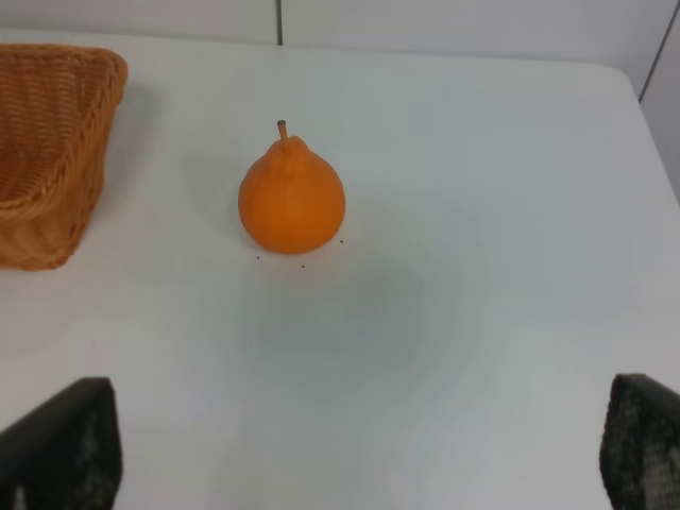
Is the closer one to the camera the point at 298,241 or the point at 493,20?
the point at 298,241

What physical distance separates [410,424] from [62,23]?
1.933 feet

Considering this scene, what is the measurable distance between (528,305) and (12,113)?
1.470ft

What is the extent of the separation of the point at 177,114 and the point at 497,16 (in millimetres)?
340

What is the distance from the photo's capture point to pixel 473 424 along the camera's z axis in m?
0.411

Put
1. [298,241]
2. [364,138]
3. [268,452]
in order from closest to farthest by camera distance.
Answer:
[268,452]
[298,241]
[364,138]

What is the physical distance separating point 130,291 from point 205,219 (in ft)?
0.285

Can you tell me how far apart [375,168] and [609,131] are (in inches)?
9.07

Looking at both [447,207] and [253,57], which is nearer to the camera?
[447,207]

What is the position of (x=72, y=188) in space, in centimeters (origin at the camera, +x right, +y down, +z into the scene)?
(-18.6, -4.6, 45.0)

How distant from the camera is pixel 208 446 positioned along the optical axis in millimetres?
396

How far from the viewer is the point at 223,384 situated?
0.425 meters

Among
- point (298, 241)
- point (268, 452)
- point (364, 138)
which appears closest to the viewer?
point (268, 452)

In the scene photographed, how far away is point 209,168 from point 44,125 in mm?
142

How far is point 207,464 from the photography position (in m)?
0.389

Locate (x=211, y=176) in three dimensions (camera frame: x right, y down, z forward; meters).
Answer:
(-0.112, -0.068, 0.558)

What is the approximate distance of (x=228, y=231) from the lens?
516 mm

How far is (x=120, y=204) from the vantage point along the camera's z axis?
53.3 cm

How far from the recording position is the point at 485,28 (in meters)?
0.683

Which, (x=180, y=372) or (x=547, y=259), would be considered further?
(x=547, y=259)

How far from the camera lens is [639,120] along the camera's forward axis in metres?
0.631

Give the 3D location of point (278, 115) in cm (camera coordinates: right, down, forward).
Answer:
(-6.1, -13.5, 62.1)

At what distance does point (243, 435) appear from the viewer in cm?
40.2
